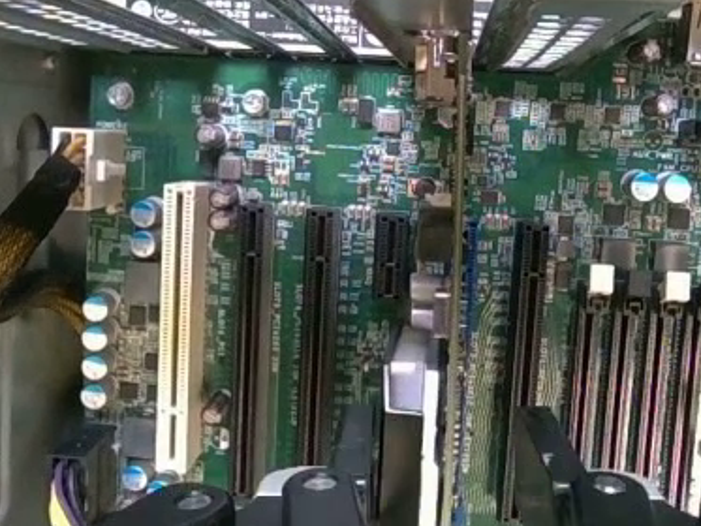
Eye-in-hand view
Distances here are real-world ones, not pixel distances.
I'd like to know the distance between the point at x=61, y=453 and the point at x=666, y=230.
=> 188 mm
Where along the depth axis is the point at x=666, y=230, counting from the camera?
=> 211 mm
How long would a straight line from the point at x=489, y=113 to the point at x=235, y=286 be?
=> 92 mm
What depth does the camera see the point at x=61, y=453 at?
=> 224 mm
